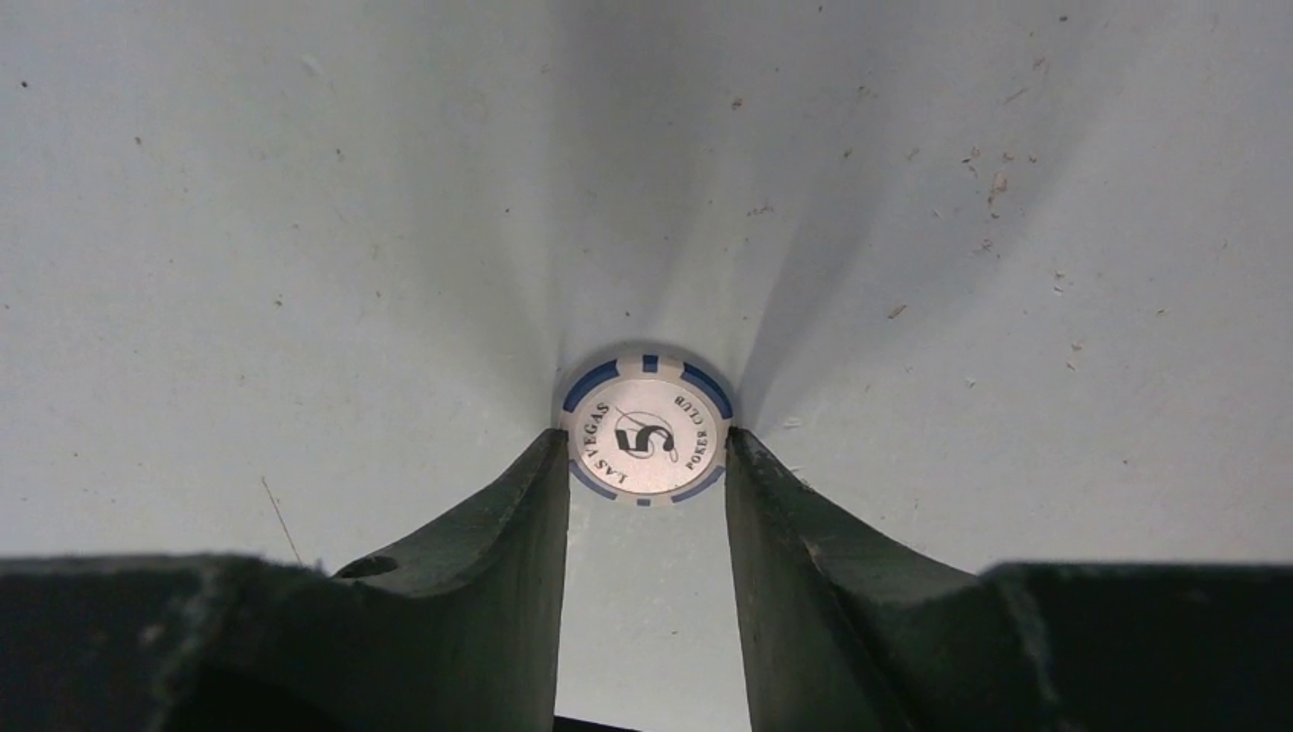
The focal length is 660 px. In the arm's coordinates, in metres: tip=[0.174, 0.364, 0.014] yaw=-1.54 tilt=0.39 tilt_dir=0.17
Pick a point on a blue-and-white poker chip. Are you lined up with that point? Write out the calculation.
Blue-and-white poker chip: at (644, 407)
Going straight down, the gripper lands at: (649, 444)
Error right in the picture ≈ -0.001 m
Error up in the picture ≈ 0.010 m
Picture right, in the arm's axes = (cos(yaw), sin(yaw)) = (cos(-1.54), sin(-1.54)) = (0.031, -1.000)
Picture up, in the arm's axes = (-sin(yaw), cos(yaw)) = (1.000, 0.031)
Move = error right × picture right + error up × picture up = -0.001 × (0.031, -1.000) + 0.010 × (1.000, 0.031) = (0.010, 0.001) m
Target = tip + move = (0.174, 0.364) + (0.010, 0.001) = (0.184, 0.365) m
Distance to move = √(0.010² + 0.001²) = 0.010 m
Lined up (within 0.02 m)? 0.010 < 0.02, so yes
